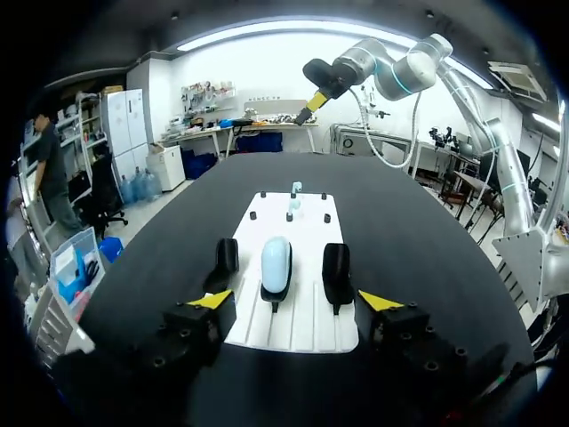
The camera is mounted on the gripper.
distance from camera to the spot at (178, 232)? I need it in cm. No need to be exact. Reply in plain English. Looking through the camera, the spot at (178, 232) is about 28 cm away.
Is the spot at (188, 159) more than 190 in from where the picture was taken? No.
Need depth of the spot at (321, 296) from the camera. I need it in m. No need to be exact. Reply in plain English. The camera is separated from the spot at (321, 296) by 0.19 m.
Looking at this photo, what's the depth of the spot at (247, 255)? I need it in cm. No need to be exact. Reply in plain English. The estimated depth of the spot at (247, 255) from the camera is 23 cm.
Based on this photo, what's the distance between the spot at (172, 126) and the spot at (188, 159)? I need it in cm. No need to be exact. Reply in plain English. The 3D distance between the spot at (172, 126) and the spot at (188, 159) comes to 85 cm.
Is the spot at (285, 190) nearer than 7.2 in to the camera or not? No.
